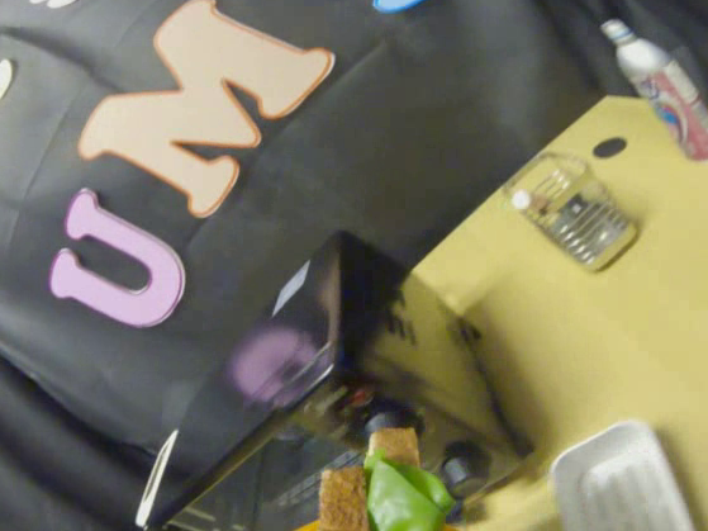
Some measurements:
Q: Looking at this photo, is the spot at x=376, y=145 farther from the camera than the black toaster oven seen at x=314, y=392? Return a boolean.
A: True
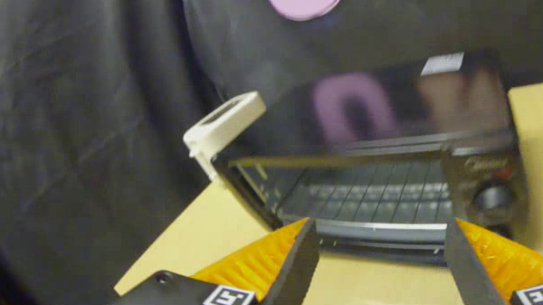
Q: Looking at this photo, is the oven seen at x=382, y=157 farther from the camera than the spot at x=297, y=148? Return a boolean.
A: False
